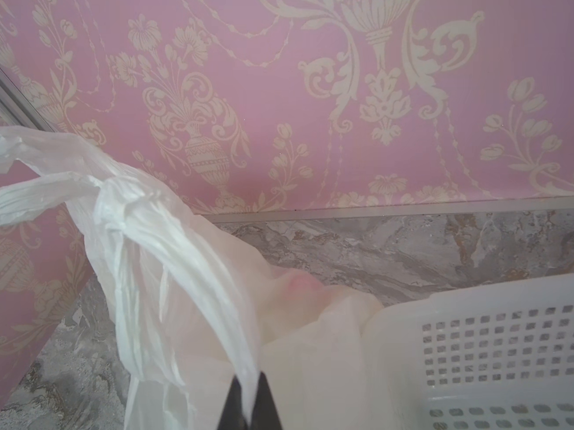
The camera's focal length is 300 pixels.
the spot at pixel 216,126 distance from lens: 0.45 metres.
the spot at pixel 489,398 distance from lens: 0.28 metres.
the spot at pixel 75,350 distance from lens: 0.44 metres.
